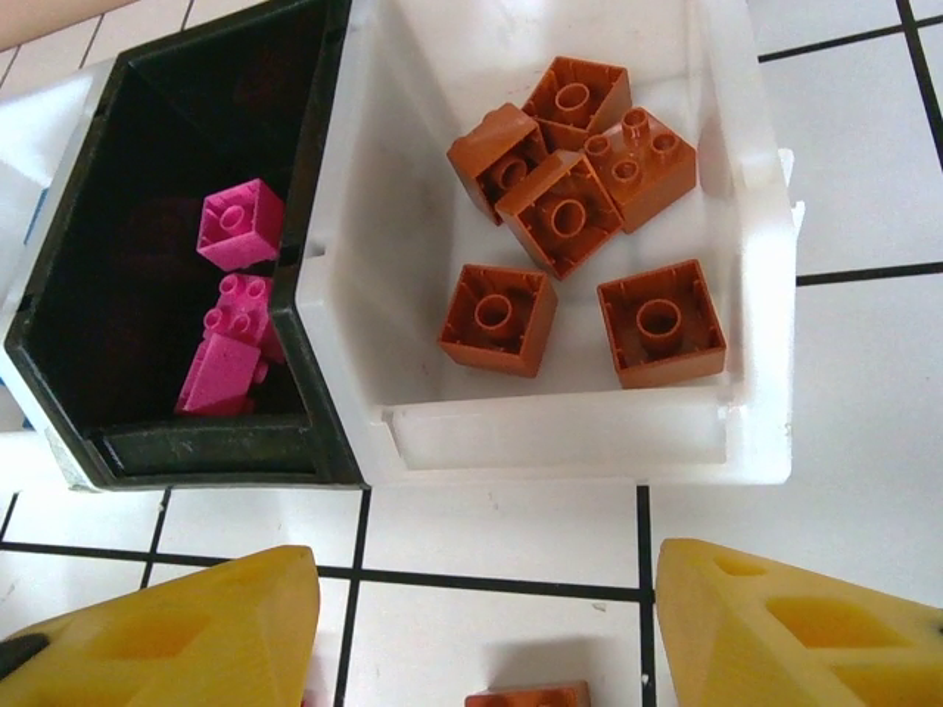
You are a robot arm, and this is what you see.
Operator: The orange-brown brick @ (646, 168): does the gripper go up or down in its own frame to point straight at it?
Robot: To aim directly at the orange-brown brick @ (646, 168), the end effector must shift, in its own frame, up.
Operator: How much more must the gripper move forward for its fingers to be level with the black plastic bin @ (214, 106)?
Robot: The black plastic bin @ (214, 106) is 21.7 cm ahead.
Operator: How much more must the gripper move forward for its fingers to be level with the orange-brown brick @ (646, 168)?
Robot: The orange-brown brick @ (646, 168) is 14.3 cm ahead.
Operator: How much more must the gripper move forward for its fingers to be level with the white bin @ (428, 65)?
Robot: The white bin @ (428, 65) is 19.1 cm ahead.
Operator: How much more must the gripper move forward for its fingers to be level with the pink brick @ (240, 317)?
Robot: The pink brick @ (240, 317) is 15.3 cm ahead.
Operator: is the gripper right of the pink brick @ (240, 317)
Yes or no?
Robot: Yes
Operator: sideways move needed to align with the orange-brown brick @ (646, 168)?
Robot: It's 5.8 cm right.
